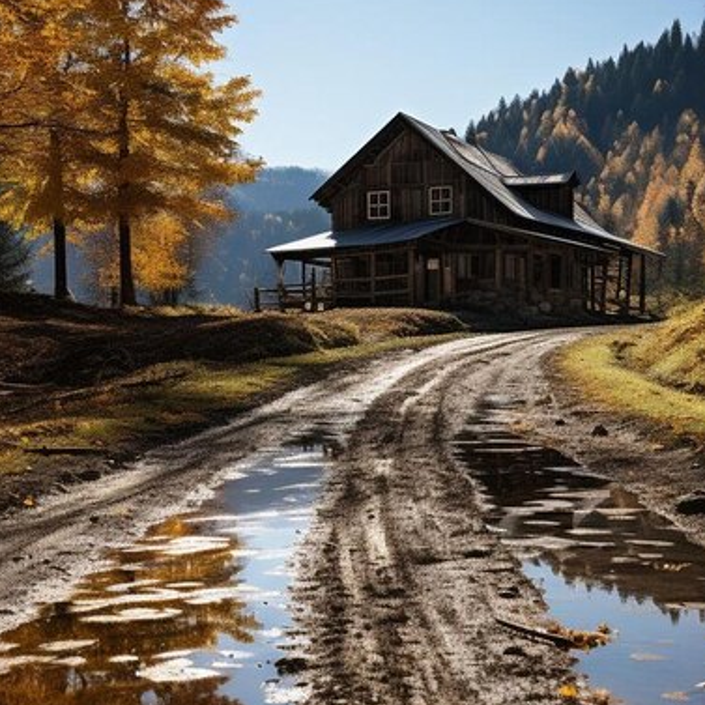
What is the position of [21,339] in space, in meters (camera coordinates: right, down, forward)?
(-6.68, -0.24, 21.36)

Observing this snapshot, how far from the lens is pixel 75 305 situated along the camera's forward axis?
90.8 ft

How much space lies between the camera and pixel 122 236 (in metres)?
34.1

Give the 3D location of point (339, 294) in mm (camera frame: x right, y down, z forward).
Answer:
(-613, -2751, 50466)

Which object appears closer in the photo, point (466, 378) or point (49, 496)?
point (49, 496)

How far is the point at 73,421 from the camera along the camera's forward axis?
1383 centimetres

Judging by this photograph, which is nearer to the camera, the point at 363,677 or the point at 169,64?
the point at 363,677

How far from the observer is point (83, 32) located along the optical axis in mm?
30245

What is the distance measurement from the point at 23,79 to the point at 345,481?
13.7 m

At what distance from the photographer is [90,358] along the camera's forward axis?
21147 mm

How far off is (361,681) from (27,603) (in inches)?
102

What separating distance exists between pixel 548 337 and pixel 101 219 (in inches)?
566

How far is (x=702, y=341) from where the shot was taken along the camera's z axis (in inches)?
829

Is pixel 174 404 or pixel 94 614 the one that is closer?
pixel 94 614

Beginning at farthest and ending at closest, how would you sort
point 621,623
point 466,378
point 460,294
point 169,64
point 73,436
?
point 460,294 > point 169,64 > point 466,378 > point 73,436 > point 621,623

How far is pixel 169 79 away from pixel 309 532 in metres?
25.3

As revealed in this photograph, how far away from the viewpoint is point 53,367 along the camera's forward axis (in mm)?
20256

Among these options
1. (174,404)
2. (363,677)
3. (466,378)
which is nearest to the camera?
(363,677)

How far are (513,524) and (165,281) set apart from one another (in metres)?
43.8

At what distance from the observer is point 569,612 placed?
598 centimetres

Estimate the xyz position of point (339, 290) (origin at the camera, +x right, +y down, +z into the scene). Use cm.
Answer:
(-62, -295, 5080)

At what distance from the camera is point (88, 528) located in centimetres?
849

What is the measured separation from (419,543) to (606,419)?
8427 mm
